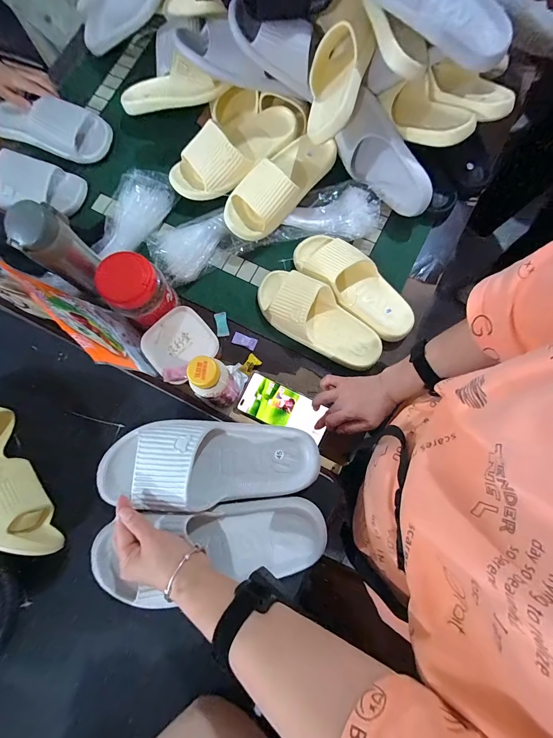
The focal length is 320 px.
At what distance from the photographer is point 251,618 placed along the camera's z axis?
0.28 m

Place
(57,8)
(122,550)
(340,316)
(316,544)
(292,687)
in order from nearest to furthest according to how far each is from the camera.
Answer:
(292,687) < (122,550) < (316,544) < (340,316) < (57,8)

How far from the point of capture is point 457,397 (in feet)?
0.93

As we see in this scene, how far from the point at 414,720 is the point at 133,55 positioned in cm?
113.7

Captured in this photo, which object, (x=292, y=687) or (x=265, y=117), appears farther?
(x=265, y=117)

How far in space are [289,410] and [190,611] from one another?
0.32 m

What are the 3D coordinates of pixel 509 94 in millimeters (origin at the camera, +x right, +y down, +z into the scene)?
(382, -449, 525)

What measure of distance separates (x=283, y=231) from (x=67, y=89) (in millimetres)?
642

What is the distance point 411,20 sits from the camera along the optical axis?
45.6cm

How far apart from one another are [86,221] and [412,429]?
708 millimetres

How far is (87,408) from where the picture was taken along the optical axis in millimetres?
471

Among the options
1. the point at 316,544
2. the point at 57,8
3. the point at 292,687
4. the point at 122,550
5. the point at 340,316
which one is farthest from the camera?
the point at 57,8

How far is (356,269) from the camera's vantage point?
0.58 meters

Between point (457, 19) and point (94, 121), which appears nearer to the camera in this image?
point (457, 19)

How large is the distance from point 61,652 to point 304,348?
0.57 m

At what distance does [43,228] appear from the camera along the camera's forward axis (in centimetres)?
41.0

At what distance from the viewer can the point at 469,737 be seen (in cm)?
17.5

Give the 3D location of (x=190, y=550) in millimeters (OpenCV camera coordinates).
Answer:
(-92, 194, 342)

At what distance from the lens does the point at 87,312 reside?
1.584 ft

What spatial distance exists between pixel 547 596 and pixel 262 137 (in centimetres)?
75.1

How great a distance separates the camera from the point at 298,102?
626 mm

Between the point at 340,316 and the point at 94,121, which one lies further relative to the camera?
the point at 94,121

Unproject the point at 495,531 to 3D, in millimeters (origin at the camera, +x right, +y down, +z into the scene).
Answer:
(147, 109, 214)
